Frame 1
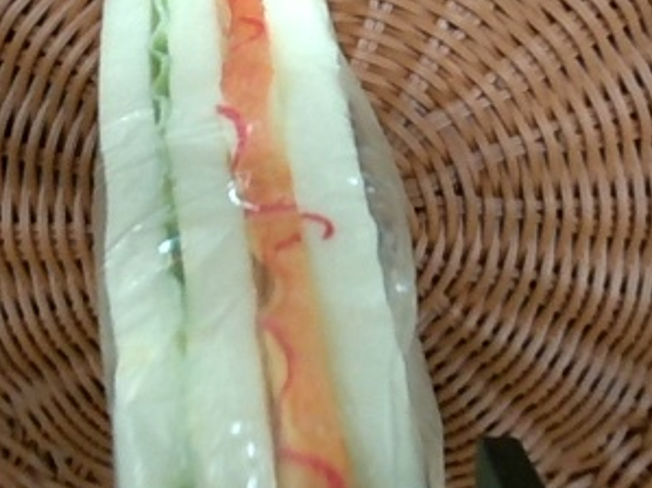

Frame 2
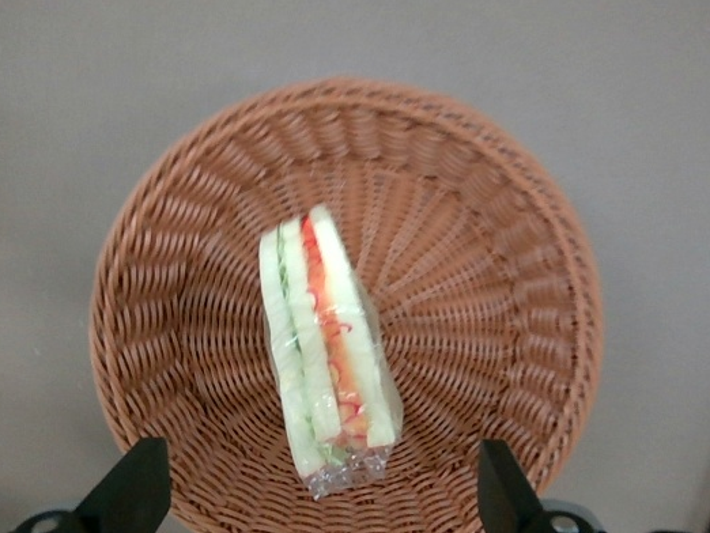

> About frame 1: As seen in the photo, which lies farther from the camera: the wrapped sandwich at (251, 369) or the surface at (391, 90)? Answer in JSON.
{"result": "surface at (391, 90)"}
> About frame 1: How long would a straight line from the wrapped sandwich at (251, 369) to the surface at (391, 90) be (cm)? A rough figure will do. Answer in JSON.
{"result_cm": 11}
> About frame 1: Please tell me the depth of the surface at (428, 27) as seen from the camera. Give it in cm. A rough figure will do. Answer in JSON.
{"result_cm": 22}
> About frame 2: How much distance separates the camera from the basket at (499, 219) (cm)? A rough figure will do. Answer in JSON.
{"result_cm": 32}
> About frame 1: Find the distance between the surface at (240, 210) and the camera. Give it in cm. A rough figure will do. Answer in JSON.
{"result_cm": 14}
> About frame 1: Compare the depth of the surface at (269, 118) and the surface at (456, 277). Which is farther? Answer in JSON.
{"result": "surface at (456, 277)"}
